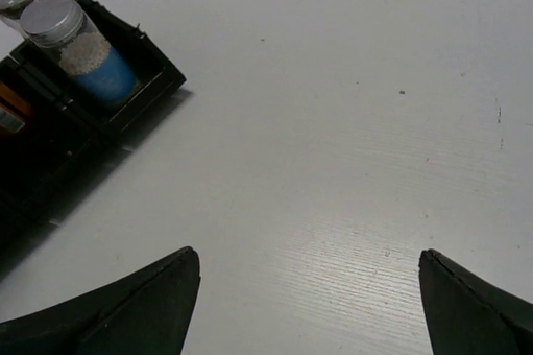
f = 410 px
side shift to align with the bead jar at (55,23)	left 26 cm
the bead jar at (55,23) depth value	39 cm
